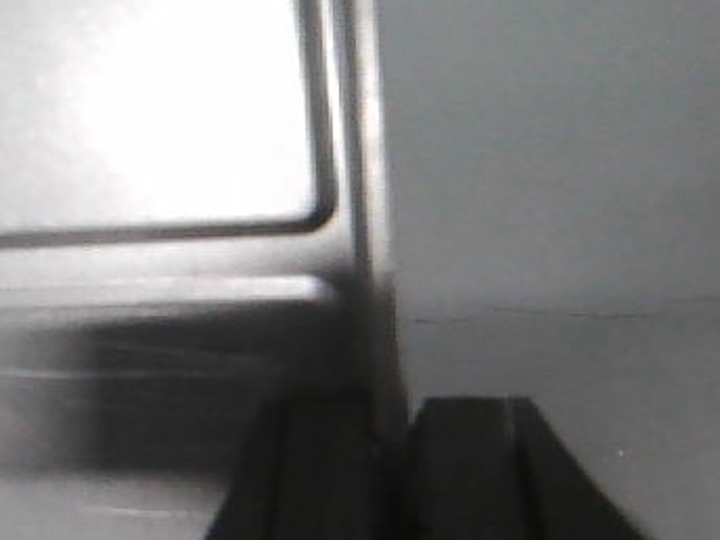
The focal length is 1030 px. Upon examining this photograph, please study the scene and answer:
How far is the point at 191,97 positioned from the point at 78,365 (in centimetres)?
3.9

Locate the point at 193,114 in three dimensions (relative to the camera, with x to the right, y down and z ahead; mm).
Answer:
(-20, -19, 123)

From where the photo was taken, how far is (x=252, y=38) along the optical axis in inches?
4.74

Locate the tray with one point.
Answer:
(32, 141)

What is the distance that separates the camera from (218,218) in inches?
5.00

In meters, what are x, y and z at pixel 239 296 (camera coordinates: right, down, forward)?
(-0.015, 0.003, 0.128)

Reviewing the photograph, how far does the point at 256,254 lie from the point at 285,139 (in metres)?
0.015

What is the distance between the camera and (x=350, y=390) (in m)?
0.124

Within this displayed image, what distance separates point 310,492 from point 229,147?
0.046 metres

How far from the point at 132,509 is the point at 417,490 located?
5.4cm

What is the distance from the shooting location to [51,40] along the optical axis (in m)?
0.124

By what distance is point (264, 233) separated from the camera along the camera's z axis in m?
0.127

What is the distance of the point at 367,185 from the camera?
120 millimetres

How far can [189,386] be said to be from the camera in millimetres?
133

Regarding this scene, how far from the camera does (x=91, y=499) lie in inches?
5.54
